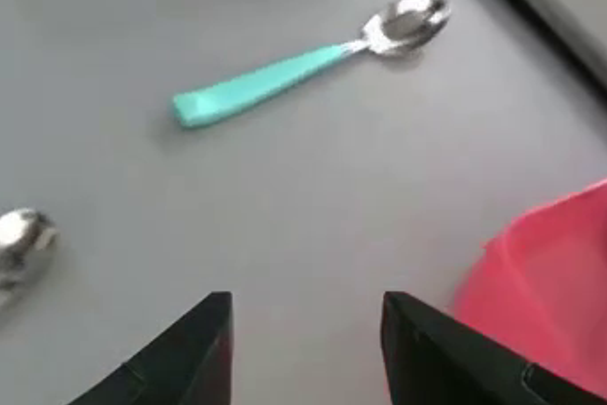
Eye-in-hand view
From the fingertips, the distance to the spoon at pixel (409, 22) comes to 0.296 m.
